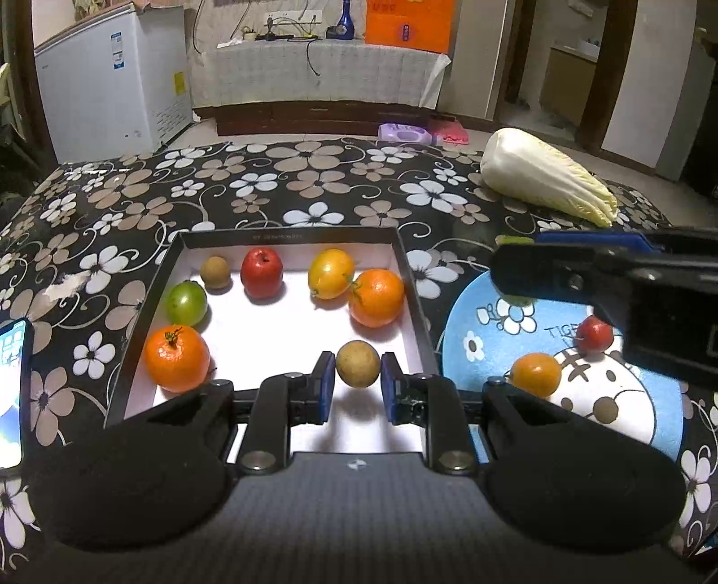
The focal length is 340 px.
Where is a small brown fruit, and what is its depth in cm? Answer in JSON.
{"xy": [358, 363], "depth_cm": 14.4}
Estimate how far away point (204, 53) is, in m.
1.27
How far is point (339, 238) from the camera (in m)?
0.25
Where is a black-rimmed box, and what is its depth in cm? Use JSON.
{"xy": [287, 236], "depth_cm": 24.9}
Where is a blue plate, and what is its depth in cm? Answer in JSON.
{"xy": [485, 342], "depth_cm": 22.1}
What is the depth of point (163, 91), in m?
1.38
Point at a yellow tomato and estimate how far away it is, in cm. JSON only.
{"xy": [331, 280], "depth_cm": 23.1}
